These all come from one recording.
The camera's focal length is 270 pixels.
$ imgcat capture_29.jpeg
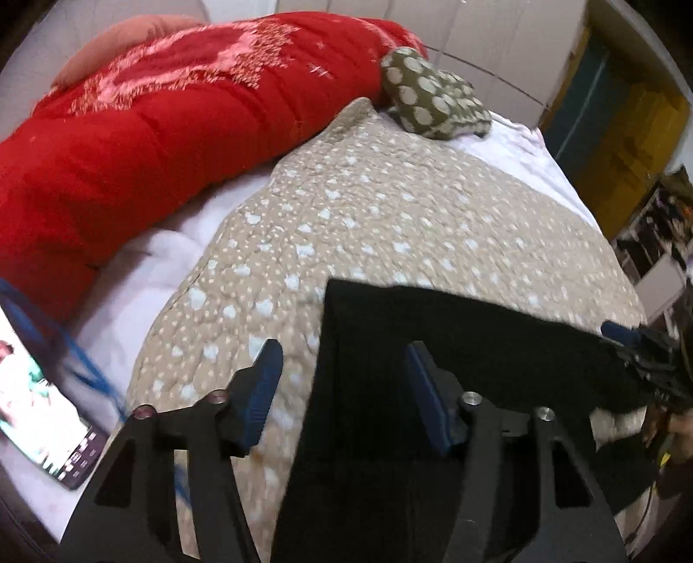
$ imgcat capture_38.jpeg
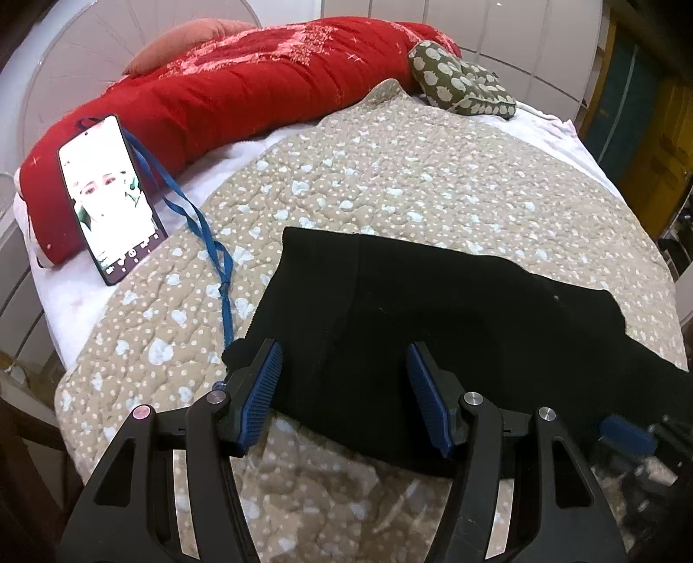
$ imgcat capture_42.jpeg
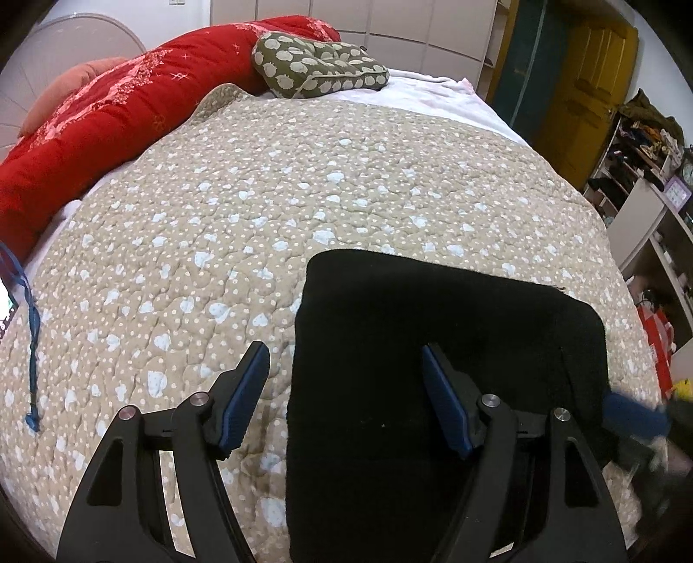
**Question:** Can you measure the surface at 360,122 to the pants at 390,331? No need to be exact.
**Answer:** roughly 37 cm

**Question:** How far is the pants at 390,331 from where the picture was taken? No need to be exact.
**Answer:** roughly 13 cm

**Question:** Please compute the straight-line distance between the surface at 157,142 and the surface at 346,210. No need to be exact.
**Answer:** roughly 37 cm

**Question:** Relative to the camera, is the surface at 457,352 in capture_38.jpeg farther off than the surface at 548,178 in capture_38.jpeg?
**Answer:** no

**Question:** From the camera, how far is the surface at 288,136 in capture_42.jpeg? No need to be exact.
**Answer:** roughly 33 cm

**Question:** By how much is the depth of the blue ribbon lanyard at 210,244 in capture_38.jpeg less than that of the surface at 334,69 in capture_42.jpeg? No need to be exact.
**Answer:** 32 cm

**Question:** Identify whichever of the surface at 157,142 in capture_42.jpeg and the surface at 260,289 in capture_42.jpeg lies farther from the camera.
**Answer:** the surface at 157,142 in capture_42.jpeg

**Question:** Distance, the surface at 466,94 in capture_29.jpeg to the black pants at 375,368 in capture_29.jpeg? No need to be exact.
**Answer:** roughly 79 cm

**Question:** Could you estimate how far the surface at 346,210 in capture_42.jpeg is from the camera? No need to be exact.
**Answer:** roughly 23 cm

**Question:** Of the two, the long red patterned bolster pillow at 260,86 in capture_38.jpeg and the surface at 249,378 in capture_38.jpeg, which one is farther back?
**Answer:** the long red patterned bolster pillow at 260,86 in capture_38.jpeg

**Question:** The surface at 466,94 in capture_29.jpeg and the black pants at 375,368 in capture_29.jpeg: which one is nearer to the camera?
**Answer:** the black pants at 375,368 in capture_29.jpeg

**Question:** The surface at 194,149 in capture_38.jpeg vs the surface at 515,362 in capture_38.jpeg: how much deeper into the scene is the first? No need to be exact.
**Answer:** roughly 12 cm

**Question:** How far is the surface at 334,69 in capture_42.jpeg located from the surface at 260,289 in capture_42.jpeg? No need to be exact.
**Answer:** roughly 64 cm

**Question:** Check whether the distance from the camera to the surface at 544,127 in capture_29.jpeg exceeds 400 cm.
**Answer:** no

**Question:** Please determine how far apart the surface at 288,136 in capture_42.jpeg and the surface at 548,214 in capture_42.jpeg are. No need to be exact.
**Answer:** roughly 38 cm

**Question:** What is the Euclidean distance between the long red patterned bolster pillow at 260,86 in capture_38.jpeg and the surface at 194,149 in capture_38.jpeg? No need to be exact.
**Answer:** roughly 12 cm

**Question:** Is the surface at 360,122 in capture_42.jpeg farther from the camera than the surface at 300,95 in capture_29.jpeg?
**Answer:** yes

